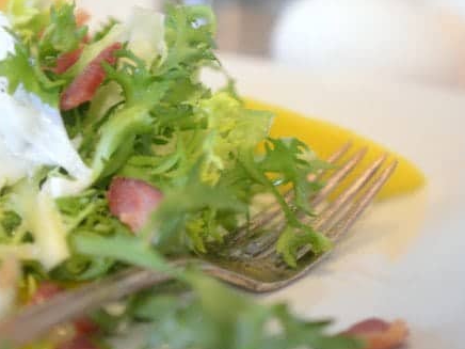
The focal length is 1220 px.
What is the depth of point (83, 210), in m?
0.25
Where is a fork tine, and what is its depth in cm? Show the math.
Location: (288, 195)
Endpoints: (226, 242), (364, 148)
Span in pixels = sqrt((364 - 226)**2 + (242 - 148)**2) = 167 px
Physical span ~ 3.8 cm
Depth = focal length * physical span / span in pixels = 1220 * 3.8 / 167 = 27.8 cm
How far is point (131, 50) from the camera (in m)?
0.28
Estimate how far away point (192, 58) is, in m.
0.27
